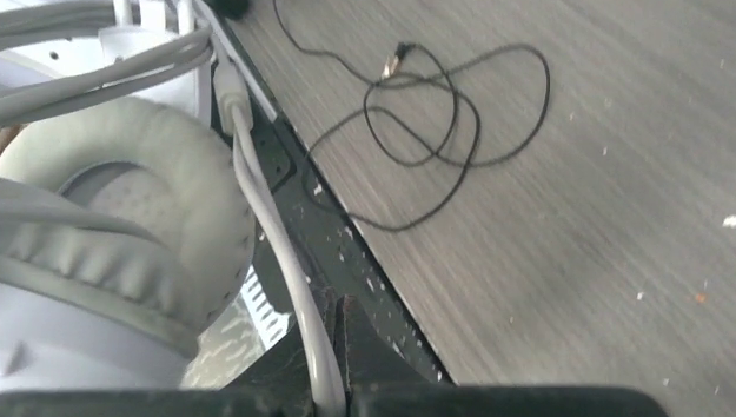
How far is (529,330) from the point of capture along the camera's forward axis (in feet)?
1.097

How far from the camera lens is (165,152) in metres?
0.185

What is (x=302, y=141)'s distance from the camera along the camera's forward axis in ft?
1.609

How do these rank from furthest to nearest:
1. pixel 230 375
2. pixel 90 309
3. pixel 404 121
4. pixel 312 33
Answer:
pixel 312 33
pixel 230 375
pixel 404 121
pixel 90 309

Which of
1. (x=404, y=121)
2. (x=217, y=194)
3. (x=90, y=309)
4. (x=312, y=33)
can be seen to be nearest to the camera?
(x=90, y=309)

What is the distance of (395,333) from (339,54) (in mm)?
269

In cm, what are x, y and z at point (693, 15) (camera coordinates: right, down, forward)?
(20.3, -12.0, 33.4)

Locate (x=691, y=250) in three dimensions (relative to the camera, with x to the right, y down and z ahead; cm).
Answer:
(18.6, 2.4, 29.9)

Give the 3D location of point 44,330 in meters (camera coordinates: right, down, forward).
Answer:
(-0.079, 0.030, 0.118)

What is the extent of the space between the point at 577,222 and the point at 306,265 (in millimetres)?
224

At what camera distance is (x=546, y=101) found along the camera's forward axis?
36.7 cm

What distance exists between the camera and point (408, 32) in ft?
1.490

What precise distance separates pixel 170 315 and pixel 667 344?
277 mm

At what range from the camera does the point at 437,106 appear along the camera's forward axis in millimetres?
418

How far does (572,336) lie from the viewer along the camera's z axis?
31.9 centimetres

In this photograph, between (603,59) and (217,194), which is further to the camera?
(603,59)

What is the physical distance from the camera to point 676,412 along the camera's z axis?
0.280 meters

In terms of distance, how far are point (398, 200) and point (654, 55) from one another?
0.651ft

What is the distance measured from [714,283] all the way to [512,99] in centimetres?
17.8

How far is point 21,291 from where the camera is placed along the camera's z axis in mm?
116

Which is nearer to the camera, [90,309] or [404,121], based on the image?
[90,309]

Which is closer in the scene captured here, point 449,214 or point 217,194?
point 217,194

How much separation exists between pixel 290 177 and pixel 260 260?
0.084 m
